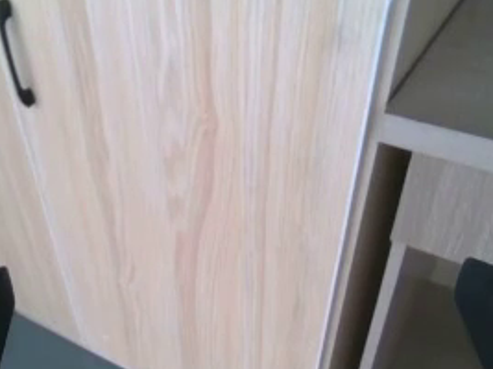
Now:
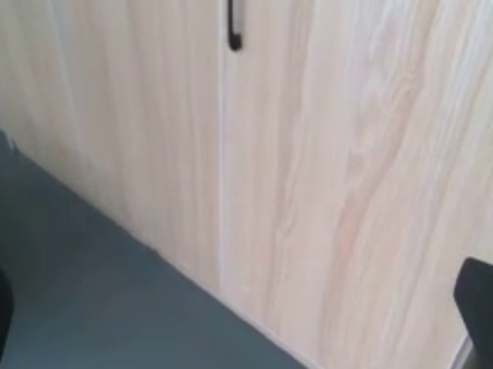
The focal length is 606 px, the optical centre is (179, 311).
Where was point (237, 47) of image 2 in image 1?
[30, 101]
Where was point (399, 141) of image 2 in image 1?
[211, 179]
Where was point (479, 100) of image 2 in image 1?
[273, 134]
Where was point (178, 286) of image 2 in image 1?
[41, 342]
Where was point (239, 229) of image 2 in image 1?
[84, 280]
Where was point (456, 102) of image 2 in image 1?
[253, 137]
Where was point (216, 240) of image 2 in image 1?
[66, 293]
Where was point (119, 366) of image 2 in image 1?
out of view
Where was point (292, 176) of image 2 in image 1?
[120, 223]
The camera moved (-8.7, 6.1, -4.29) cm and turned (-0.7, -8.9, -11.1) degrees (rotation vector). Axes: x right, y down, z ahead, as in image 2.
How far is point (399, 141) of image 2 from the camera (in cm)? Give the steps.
In image 1: (211, 179)
Lens distortion: small
With the camera's turn undone = (211, 179) rotated by (0.7, 8.9, 11.1) degrees = (333, 186)
Disparity in x = 333 - 399 = -66 px
Pixels from centre = 333 - 179 = 154 px
Depth = (focal length * move right - pixels from centre * move ahead) / disparity = (606 * (-8.7) - 154 * (-4.29)) / (-66) = (-5272.2 - (-660.66)) / (-66) = -4611.54 / (-66) = 69.9 cm
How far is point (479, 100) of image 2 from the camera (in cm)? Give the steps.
In image 1: (273, 134)
Lens distortion: small
With the camera's turn undone = (273, 134) rotated by (0.7, 8.9, 11.1) degrees = (408, 150)
Disparity in x = 408 - 479 = -71 px
Pixels from centre = 408 - 179 = 229 px
Depth = (focal length * move right - pixels from centre * move ahead) / disparity = (606 * (-8.7) - 229 * (-4.29)) / (-71) = (-5272.2 - (-982.41)) / (-71) = -4289.79 / (-71) = 60.4 cm
